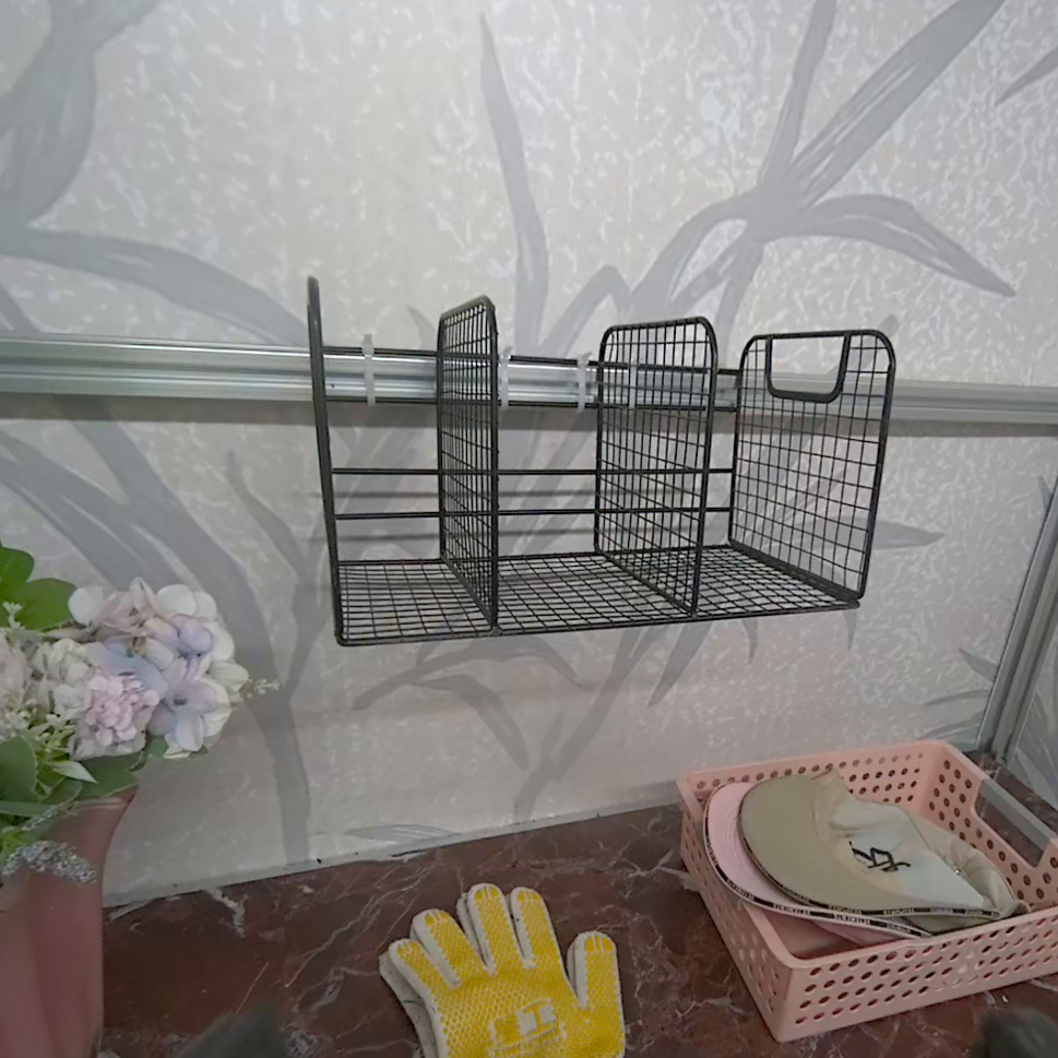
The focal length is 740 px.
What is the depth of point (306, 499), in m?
0.551
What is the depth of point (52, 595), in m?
0.374
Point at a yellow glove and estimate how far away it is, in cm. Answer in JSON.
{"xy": [524, 1023], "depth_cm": 50.4}
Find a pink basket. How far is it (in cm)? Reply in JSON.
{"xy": [822, 982], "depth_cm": 50.0}
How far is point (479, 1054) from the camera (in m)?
0.483
